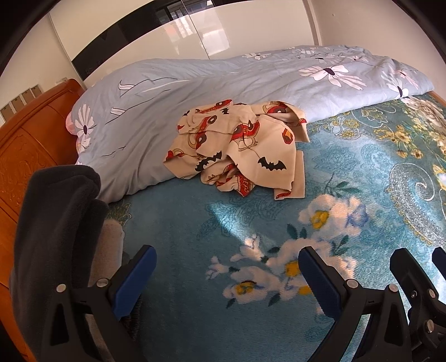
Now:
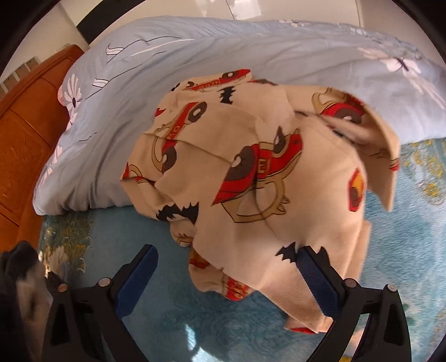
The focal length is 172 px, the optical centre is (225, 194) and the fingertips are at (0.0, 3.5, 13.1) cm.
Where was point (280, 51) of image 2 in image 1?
[248, 85]
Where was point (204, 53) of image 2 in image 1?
[198, 90]
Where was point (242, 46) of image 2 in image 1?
[223, 84]
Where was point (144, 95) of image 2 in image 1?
[166, 118]
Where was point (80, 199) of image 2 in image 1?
[119, 187]
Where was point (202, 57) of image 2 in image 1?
[199, 93]
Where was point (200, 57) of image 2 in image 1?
[197, 93]
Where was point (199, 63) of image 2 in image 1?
[198, 97]
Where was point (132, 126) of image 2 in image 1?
[162, 136]
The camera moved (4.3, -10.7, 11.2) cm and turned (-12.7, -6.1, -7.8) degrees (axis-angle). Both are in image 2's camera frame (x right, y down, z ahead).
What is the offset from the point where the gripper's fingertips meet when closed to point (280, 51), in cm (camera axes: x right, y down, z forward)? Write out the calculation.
Same point in image 1: (248, 85)
Lens distortion: too large to triangulate
Depth by eye ≈ 14.9 cm
Right of the camera ≈ 6.7 cm
Down from the camera ≈ -17.6 cm
Offset = (right, down, depth) - fingertips = (6.7, -17.6, 14.9) - (0.0, 3.5, 13.1) = (6.7, -21.1, 1.8) cm
Between the fingers? no
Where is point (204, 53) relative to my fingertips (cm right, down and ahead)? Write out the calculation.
Same point in image 1: (198, 90)
Lens distortion: too large to triangulate
Depth by eye ≈ 18.4 cm
Right of the camera ≈ -3.1 cm
Down from the camera ≈ -20.3 cm
Offset = (right, down, depth) - fingertips = (-3.1, -20.3, 18.4) - (0.0, 3.5, 13.1) = (-3.1, -23.8, 5.3) cm
Between the fingers? no
